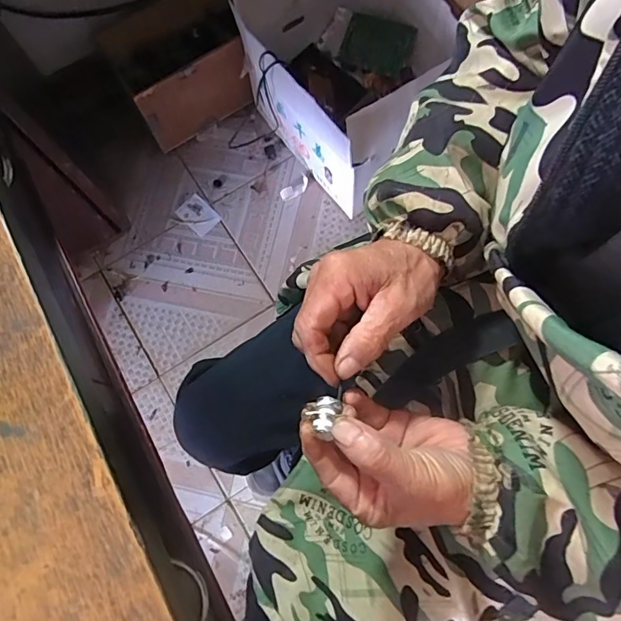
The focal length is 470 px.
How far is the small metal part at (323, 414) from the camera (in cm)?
30.4
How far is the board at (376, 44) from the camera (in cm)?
105.6
